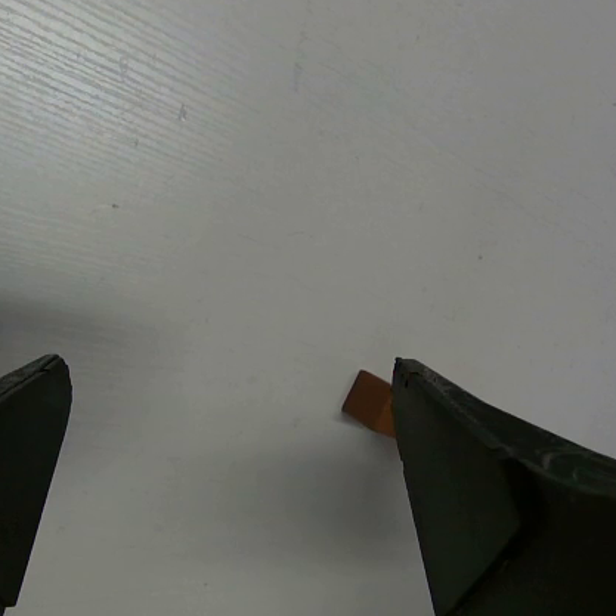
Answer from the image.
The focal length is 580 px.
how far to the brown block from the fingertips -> 22.7 centimetres
